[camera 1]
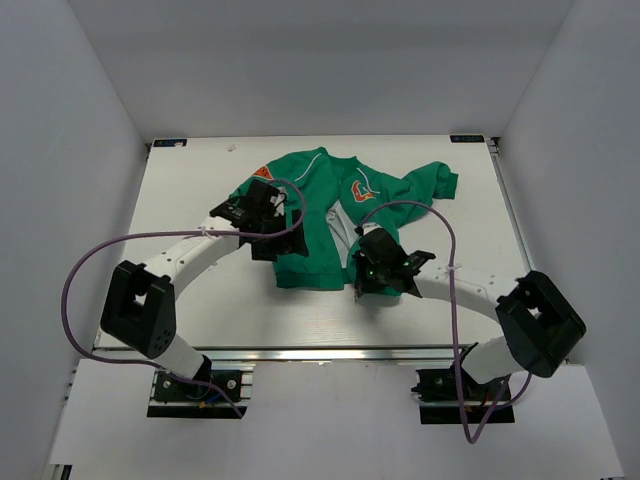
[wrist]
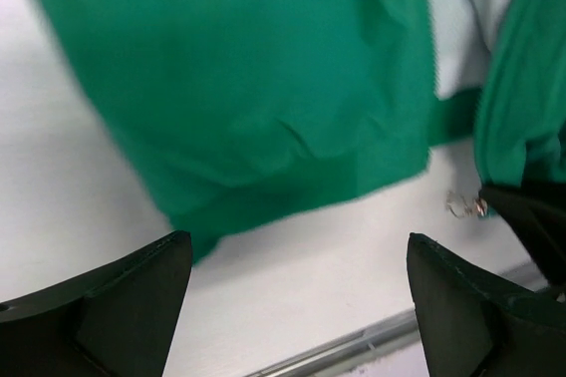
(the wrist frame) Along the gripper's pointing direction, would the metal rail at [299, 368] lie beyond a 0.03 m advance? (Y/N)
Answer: N.
